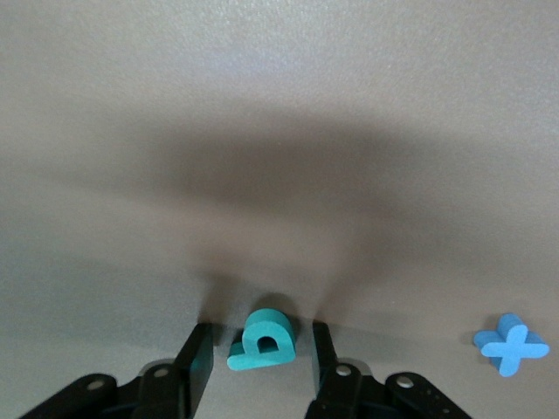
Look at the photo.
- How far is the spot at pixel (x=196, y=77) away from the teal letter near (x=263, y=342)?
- approximately 11.3 cm
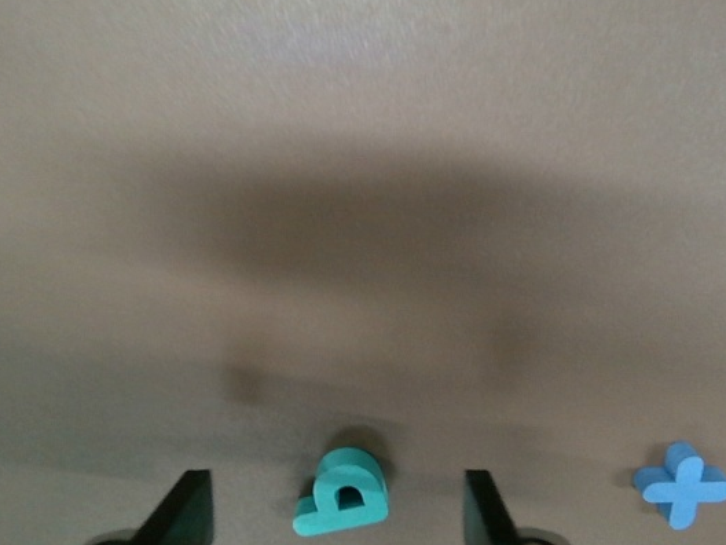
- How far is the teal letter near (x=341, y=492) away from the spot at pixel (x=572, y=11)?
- approximately 15.2 cm
